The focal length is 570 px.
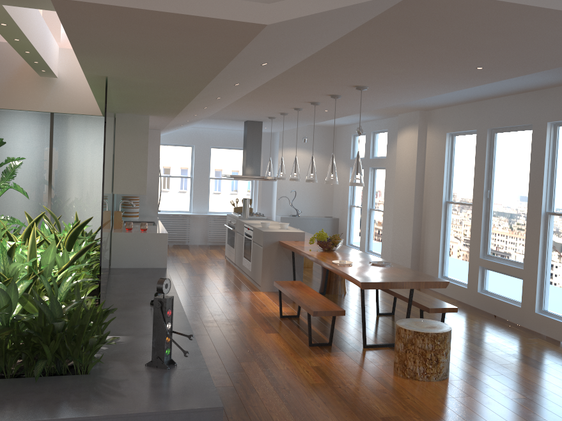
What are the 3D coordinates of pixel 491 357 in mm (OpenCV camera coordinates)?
(1969, 1376, 5285)

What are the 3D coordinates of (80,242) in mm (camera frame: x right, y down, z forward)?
(-2103, 334, 6013)

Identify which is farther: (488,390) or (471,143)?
(471,143)

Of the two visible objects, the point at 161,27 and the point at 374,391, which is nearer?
the point at 161,27

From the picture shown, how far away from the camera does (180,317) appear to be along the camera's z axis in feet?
15.9

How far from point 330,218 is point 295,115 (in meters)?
4.01

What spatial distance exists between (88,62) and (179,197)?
8807 mm

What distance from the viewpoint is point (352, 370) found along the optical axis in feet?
15.7

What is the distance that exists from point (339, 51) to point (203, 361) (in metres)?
2.35

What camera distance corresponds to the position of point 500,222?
7.05 metres

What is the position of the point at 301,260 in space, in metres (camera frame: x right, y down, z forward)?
(0.29, 0.69, 7.92)

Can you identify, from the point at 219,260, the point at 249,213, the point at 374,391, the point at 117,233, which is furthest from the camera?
the point at 219,260

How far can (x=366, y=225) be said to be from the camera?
10.8 metres

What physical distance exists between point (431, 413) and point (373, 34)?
2609 mm

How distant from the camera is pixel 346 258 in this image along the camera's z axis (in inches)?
252

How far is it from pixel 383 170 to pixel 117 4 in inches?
336

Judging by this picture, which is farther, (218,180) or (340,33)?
(218,180)

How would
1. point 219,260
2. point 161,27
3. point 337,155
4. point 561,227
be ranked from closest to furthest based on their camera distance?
point 161,27, point 561,227, point 219,260, point 337,155

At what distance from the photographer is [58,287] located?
434 cm

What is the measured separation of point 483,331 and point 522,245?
121 centimetres

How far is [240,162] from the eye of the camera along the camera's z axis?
41.5 feet

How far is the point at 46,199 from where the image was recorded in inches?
292

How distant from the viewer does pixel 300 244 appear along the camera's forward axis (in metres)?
7.52
